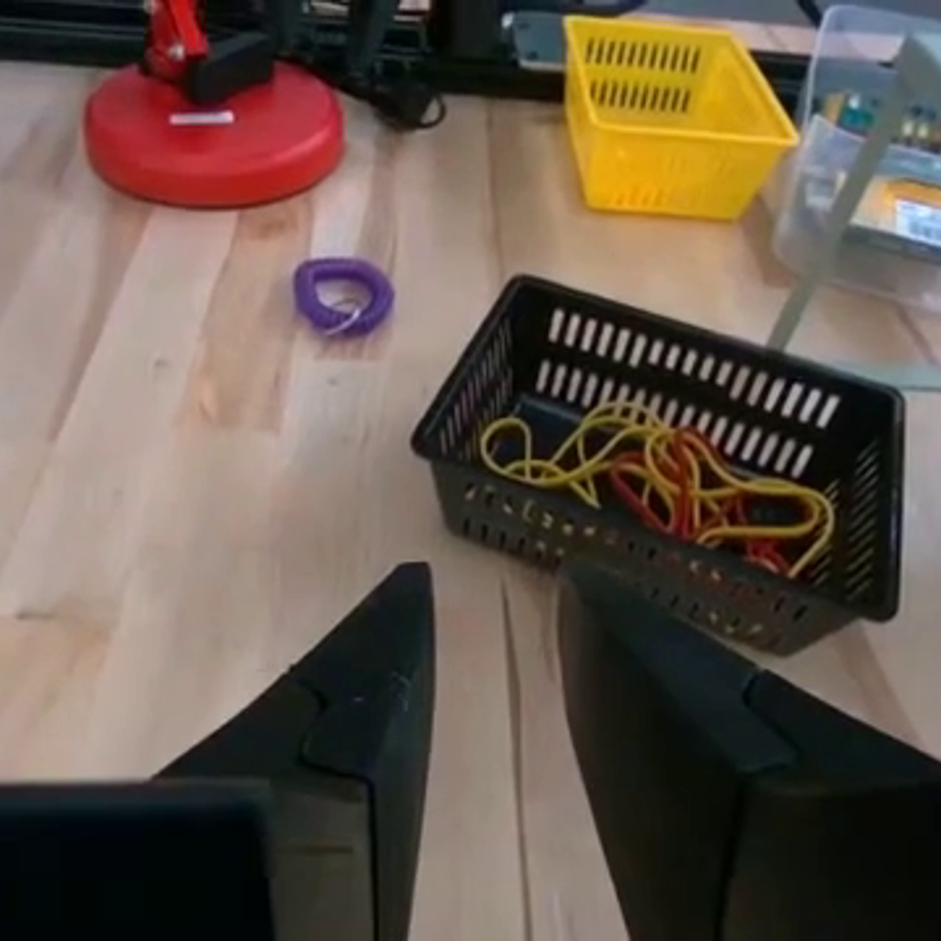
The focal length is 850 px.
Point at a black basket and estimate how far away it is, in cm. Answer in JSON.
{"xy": [568, 351], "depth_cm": 35.1}
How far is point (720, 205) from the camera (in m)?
0.476
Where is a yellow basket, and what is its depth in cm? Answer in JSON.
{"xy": [693, 108], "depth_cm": 56.3}
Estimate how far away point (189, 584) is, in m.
0.296
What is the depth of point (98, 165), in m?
0.462
